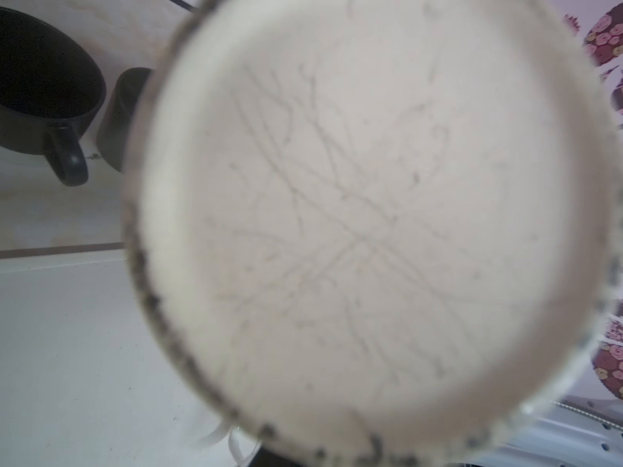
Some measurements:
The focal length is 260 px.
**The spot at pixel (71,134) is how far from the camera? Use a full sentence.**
The depth of the spot at pixel (71,134) is 23.8 centimetres.

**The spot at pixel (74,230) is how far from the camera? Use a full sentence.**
The depth of the spot at pixel (74,230) is 29.7 centimetres.

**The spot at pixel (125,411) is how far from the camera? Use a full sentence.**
The depth of the spot at pixel (125,411) is 28.7 centimetres.

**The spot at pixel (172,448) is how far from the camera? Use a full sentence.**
The depth of the spot at pixel (172,448) is 30.4 centimetres.

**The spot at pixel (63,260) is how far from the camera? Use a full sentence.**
The depth of the spot at pixel (63,260) is 28.2 centimetres.

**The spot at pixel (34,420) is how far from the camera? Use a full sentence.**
The depth of the spot at pixel (34,420) is 24.9 centimetres.

